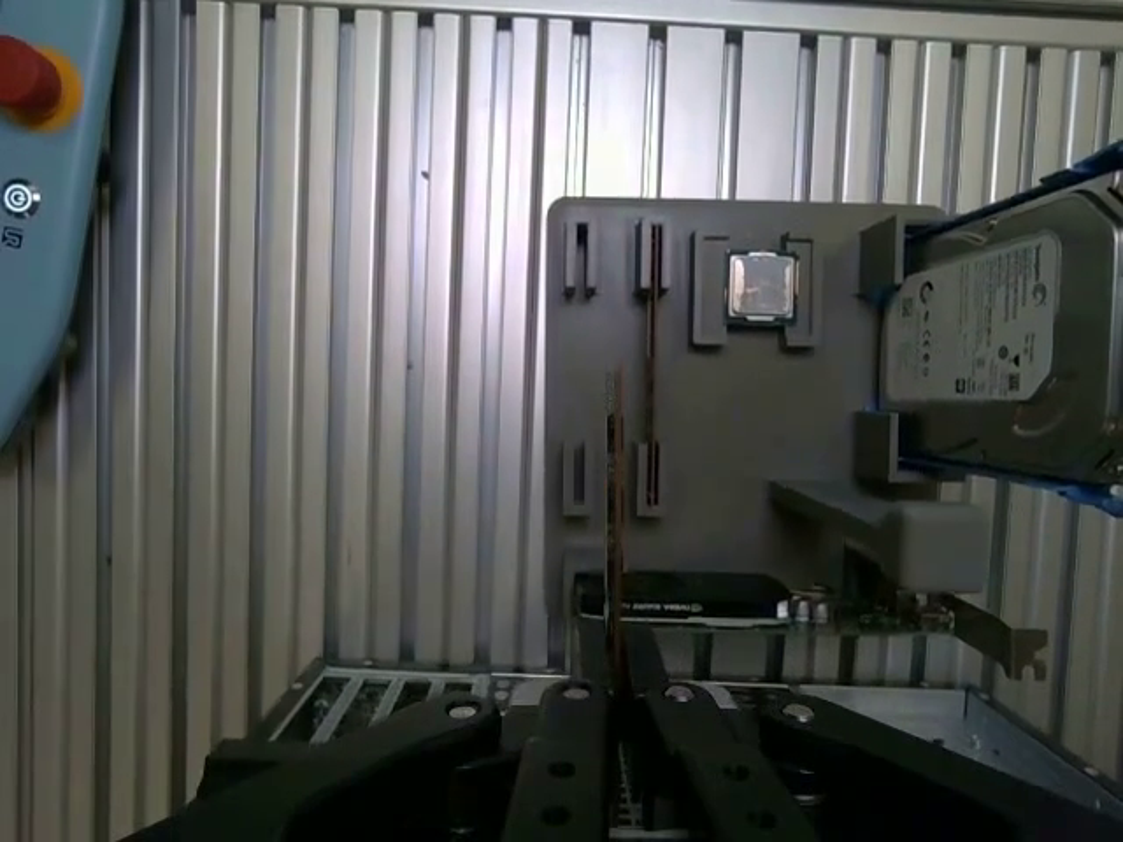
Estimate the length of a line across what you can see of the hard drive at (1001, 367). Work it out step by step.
True size ≈ 10.2 cm
Endpoints: (1001, 209), (1001, 472)
Apparent size = 472 − 209 = 263 px
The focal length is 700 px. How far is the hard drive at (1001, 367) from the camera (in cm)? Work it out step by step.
Distance = focal length × true size ÷ apparent size = 700 × 10.2 ÷ 263 = 27.1 cm
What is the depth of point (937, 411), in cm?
30.4
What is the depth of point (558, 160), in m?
0.353
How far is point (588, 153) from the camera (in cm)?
35.4
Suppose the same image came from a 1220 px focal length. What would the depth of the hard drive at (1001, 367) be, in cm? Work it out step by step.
Distance = focal length × true size ÷ apparent size = 1220 × 10.2 ÷ 263 = 47.3 cm
